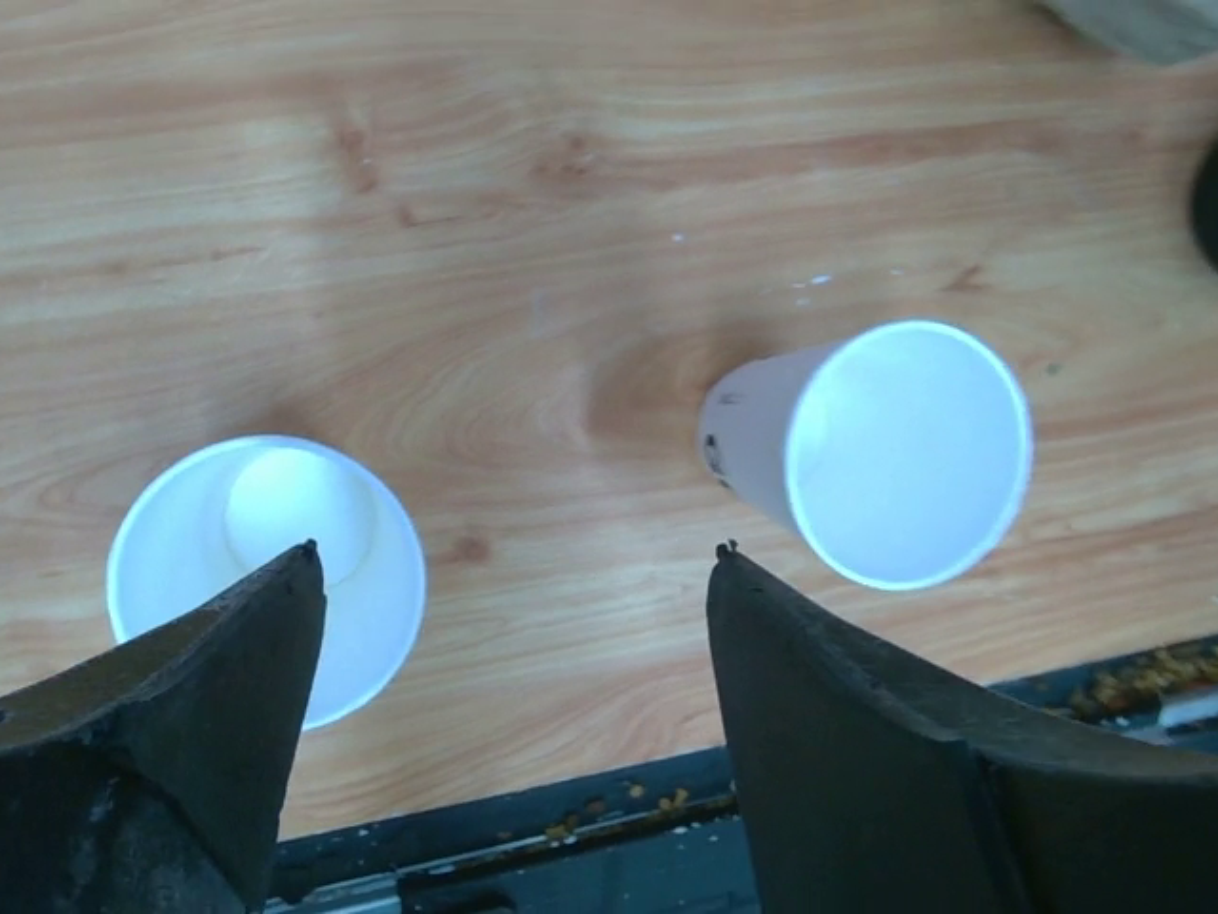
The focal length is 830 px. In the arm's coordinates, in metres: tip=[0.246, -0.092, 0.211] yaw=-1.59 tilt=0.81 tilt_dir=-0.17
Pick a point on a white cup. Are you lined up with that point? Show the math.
White cup: pixel (863, 433)
Spot straight below the gripper: (438, 460)
Offset right in the picture: about 0.175 m
Offset up in the picture: about 0.014 m
Picture right, in the arm's axes = (cos(yaw), sin(yaw)) = (cos(-1.59), sin(-1.59)) = (-0.019, -1.000)
Picture up, in the arm's axes = (-sin(yaw), cos(yaw)) = (1.000, -0.019)
Move = offset right * picture right + offset up * picture up = 0.175 * (-0.019, -1.000) + 0.014 * (1.000, -0.019) = (0.011, -0.175) m
Goal = tip + move = (0.246, -0.092) + (0.011, -0.175) = (0.257, -0.267) m
Distance to move = sqrt(0.011^2 + (-0.175)^2) = 0.175 m
Lined up (within 0.02 m)? 0.175 >= 0.02, so no
